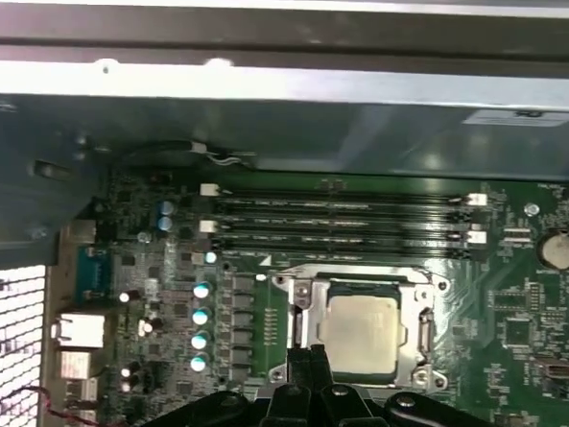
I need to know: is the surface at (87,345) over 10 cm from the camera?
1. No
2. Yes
2.
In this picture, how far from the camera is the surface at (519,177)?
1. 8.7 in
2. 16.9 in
1.
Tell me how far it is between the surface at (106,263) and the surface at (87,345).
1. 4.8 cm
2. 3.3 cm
1.
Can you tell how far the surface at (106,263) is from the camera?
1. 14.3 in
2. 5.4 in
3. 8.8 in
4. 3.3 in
3.
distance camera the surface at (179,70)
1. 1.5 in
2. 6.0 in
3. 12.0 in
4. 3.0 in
4.
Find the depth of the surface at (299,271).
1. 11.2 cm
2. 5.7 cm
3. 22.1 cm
3.
